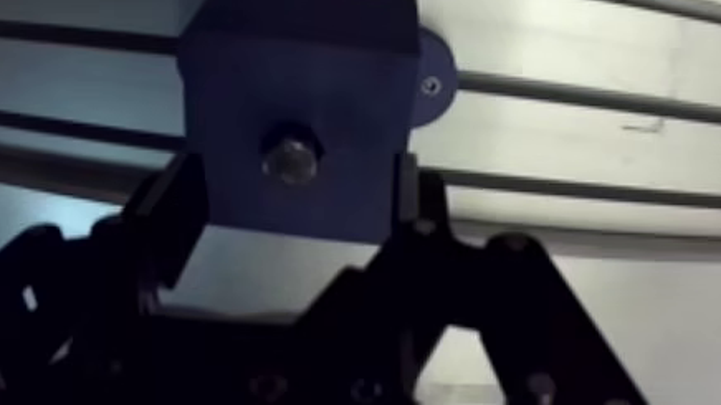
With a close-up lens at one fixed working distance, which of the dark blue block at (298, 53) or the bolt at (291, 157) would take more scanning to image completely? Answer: the dark blue block
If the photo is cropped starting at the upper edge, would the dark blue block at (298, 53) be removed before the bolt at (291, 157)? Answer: yes
